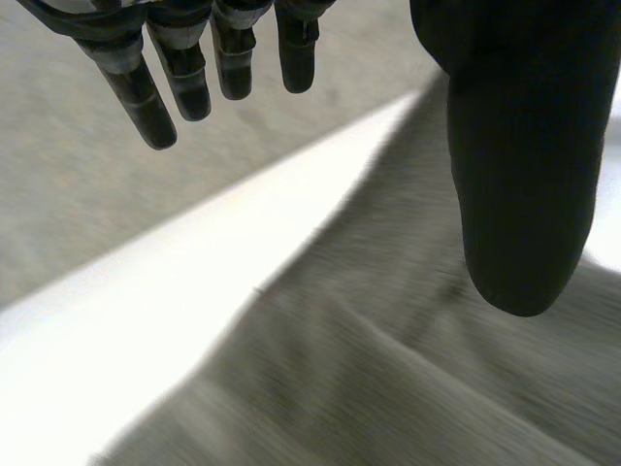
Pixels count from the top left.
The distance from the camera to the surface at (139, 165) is 67 centimeters.
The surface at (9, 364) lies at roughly 46 centimeters from the camera.
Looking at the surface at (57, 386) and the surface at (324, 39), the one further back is the surface at (324, 39).
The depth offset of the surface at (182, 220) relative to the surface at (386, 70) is -14 centimeters.
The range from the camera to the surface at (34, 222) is 63 centimeters.
